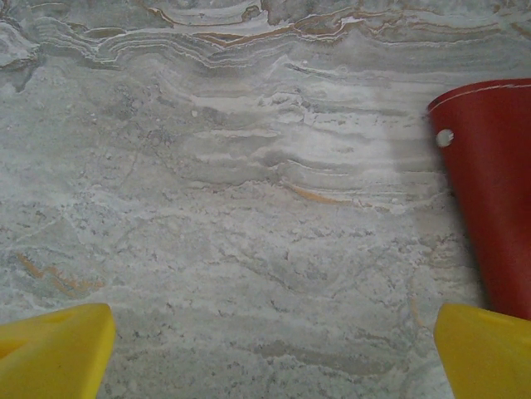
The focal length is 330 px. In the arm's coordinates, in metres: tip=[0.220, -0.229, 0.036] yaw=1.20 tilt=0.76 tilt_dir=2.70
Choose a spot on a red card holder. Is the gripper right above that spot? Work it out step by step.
Red card holder: pixel (494, 191)
Going straight down, the gripper lands at: (269, 319)
Offset right in the picture ≈ 0.079 m
Offset up in the picture ≈ 0.043 m
Picture right, in the arm's axes = (cos(yaw), sin(yaw)) = (cos(1.20), sin(1.20)) = (0.362, 0.932)
Picture up, in the arm's axes = (-sin(yaw), cos(yaw)) = (-0.932, 0.362)
Move = offset right × picture right + offset up × picture up = 0.079 × (0.362, 0.932) + 0.043 × (-0.932, 0.362) = (-0.011, 0.089) m
New position = tip + move = (0.220, -0.229) + (-0.011, 0.089) = (0.209, -0.140) m
Distance to move = √((-0.011)² + 0.089²) = 0.090 m
Lined up (within 0.02 m)? 0.090 ≥ 0.02, so no
